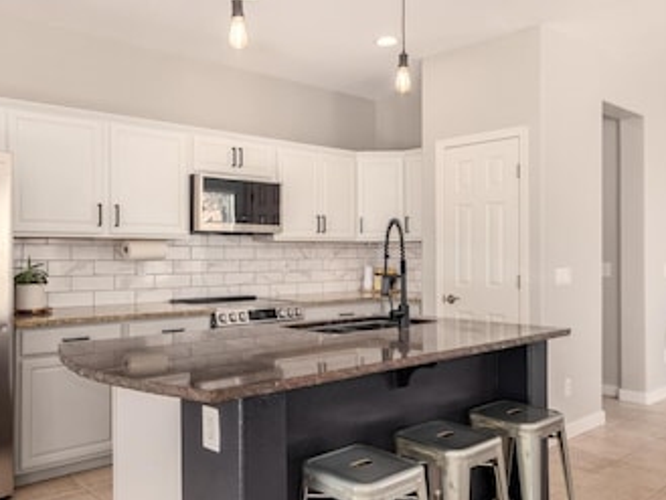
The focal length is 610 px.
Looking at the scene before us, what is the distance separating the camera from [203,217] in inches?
174

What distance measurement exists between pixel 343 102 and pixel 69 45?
8.71ft

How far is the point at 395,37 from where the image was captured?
14.5ft

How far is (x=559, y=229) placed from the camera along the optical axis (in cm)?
433

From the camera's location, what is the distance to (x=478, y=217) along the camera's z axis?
4487 millimetres

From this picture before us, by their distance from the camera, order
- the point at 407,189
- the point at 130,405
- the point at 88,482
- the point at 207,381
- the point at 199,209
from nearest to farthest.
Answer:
the point at 207,381 → the point at 130,405 → the point at 88,482 → the point at 199,209 → the point at 407,189

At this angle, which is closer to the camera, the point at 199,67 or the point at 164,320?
the point at 164,320

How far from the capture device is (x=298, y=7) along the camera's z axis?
386 cm

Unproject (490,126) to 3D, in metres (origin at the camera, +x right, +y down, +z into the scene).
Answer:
(1.09, -0.87, 4.40)

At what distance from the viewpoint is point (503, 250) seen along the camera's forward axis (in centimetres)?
433

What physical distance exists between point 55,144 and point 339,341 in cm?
241

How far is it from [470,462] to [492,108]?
2.91m

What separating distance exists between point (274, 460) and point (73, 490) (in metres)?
2.11

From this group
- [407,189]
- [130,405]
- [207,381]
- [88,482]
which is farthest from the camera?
[407,189]

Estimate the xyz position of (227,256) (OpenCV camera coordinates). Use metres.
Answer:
(-0.87, 0.05, 4.96)

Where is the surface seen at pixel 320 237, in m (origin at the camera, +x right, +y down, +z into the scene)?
(-0.12, -0.11, 5.30)

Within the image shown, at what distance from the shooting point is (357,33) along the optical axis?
171 inches

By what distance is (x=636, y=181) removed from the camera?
536 centimetres

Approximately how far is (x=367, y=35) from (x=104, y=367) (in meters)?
3.34

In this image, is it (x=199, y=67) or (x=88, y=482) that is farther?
(x=199, y=67)

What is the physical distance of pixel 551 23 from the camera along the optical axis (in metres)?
4.18

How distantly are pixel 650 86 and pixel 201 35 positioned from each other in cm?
381

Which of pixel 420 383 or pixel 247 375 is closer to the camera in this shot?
pixel 247 375
